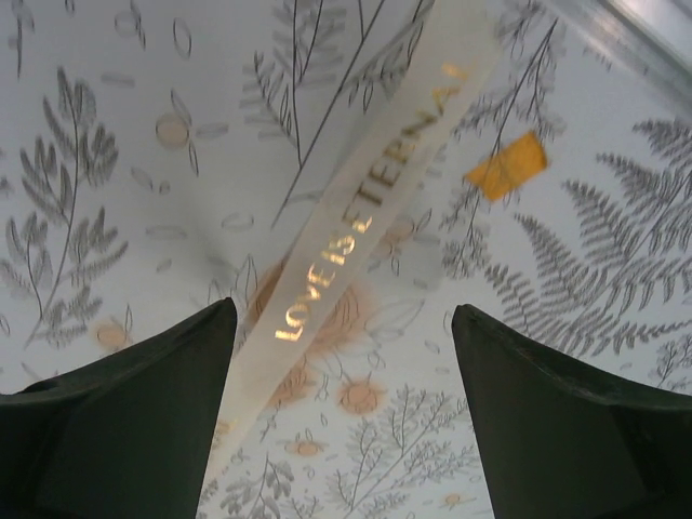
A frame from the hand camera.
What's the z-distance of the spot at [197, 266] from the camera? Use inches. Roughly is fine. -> It's 6 in away.
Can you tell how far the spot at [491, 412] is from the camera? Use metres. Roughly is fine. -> It's about 0.11 m away.
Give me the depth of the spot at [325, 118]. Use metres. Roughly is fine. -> I'd say 0.12 m.
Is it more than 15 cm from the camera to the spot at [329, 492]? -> yep
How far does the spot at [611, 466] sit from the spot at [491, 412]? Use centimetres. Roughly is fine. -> Around 5 cm, point to point.
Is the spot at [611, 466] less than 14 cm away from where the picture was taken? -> yep
